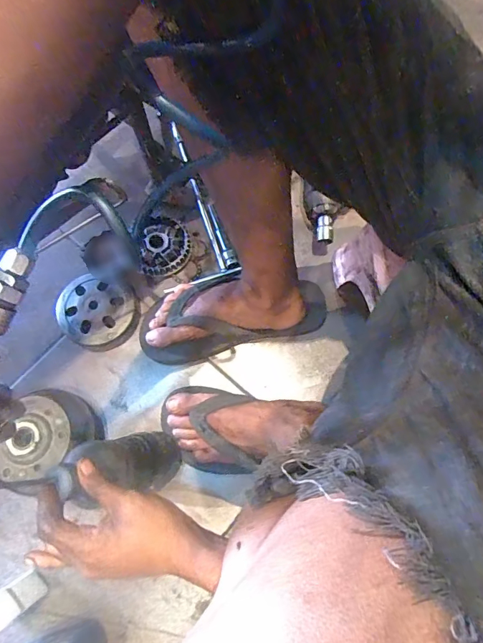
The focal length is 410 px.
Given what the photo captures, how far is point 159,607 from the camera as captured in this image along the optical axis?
1.755 ft

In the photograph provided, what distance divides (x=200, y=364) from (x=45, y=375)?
23.2 centimetres

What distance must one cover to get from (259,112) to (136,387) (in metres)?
0.434

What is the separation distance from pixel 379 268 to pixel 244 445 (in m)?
0.284

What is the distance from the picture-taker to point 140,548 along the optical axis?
33.3 centimetres

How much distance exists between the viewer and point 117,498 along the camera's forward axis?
35.0 centimetres

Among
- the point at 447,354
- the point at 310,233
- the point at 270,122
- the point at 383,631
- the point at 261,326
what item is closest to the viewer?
the point at 383,631

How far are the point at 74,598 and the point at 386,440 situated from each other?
0.527 meters

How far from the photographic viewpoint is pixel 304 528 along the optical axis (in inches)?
6.30

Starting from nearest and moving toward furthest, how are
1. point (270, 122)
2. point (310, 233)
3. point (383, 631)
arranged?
1. point (383, 631)
2. point (270, 122)
3. point (310, 233)

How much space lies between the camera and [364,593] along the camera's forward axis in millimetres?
128

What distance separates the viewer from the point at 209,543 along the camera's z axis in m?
0.341

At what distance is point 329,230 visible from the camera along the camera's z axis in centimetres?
64.5

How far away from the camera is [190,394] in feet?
1.888

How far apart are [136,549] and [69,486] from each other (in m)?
0.084

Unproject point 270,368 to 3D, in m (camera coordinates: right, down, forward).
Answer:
(0.044, 0.072, 0.625)

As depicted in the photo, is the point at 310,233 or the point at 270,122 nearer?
the point at 270,122

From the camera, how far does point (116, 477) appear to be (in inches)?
15.85

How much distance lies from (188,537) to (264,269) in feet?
0.970

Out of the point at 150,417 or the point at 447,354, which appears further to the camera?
the point at 150,417

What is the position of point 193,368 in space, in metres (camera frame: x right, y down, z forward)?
(-0.074, 0.072, 0.625)

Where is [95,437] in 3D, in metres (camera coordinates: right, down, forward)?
(-0.210, 0.167, 0.591)

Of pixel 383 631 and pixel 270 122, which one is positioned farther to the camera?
pixel 270 122
